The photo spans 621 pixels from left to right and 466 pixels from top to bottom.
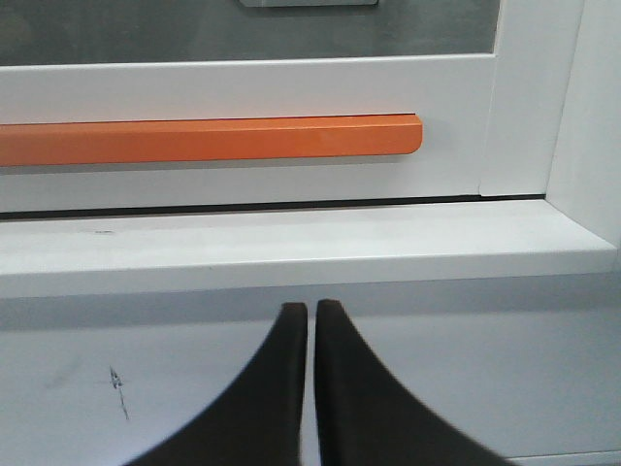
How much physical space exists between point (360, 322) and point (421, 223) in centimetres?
8.6

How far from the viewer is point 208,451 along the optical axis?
6.2 centimetres

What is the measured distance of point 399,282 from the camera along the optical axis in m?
0.342

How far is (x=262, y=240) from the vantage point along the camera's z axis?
333 mm

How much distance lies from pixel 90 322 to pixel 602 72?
15.05 inches

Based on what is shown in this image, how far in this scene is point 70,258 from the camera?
1.029 ft

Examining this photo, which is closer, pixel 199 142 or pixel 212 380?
pixel 199 142

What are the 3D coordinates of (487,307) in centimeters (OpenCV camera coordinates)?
(13.2, 6.7, 36.0)

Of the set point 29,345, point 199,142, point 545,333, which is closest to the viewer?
point 199,142

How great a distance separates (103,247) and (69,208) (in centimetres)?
5.5

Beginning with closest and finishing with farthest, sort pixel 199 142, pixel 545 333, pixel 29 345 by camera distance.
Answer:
pixel 199 142, pixel 29 345, pixel 545 333

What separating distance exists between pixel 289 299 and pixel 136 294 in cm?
10.6

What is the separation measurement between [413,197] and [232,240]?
143 mm

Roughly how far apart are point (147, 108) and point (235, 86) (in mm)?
61

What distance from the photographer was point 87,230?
336 mm

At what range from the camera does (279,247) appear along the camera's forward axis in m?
0.326

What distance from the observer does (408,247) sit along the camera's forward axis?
0.327m

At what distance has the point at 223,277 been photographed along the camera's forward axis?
12.63 inches

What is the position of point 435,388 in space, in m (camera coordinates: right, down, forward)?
(0.101, 0.139, 0.390)

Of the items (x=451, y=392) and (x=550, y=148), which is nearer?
(x=550, y=148)

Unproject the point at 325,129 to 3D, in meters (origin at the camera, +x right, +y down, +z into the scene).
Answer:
(0.010, -0.059, 0.322)

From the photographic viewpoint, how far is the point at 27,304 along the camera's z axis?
33.1cm
